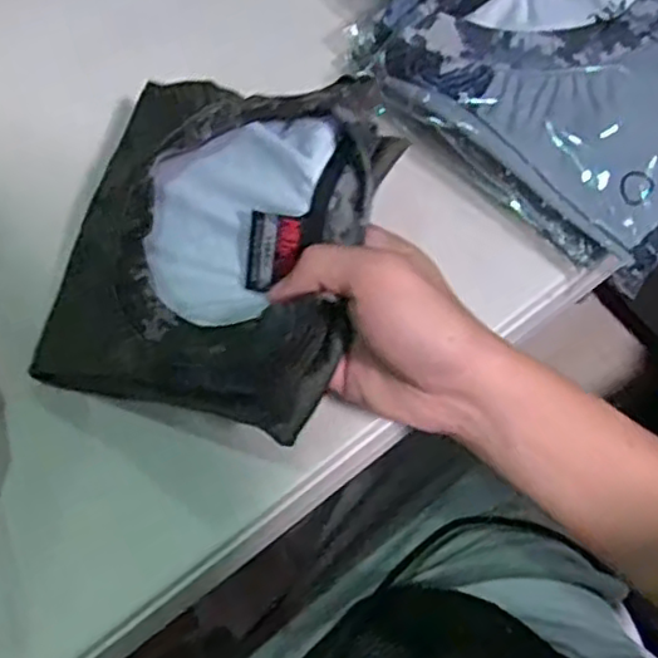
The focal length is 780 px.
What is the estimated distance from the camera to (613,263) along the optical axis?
423mm

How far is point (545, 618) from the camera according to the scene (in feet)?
1.72

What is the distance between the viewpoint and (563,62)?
0.44 m

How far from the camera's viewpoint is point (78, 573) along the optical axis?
0.39 m

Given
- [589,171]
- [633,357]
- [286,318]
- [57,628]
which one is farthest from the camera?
[633,357]

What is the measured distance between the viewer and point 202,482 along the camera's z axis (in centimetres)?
40.2

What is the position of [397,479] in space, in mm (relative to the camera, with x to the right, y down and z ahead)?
(54, 118, 612)

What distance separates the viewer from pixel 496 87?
43.5 cm

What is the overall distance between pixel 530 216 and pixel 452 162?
0.05 m

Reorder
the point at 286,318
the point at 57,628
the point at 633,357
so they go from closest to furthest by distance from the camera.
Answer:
1. the point at 286,318
2. the point at 57,628
3. the point at 633,357

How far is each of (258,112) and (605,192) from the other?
0.626 ft

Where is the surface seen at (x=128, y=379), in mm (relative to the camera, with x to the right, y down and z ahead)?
(-93, 24, 365)

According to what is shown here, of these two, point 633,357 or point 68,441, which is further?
point 633,357

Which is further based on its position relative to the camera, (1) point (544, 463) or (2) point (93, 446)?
(2) point (93, 446)

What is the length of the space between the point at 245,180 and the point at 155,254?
0.06 m

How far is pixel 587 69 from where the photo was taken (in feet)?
1.41

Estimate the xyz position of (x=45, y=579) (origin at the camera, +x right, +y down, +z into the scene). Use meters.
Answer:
(-0.140, 0.124, 0.386)

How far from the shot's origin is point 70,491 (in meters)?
0.40

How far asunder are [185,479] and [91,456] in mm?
50

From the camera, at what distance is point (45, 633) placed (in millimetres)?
378

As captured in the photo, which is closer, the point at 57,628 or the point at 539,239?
the point at 57,628

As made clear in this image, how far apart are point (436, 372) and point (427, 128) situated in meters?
0.17
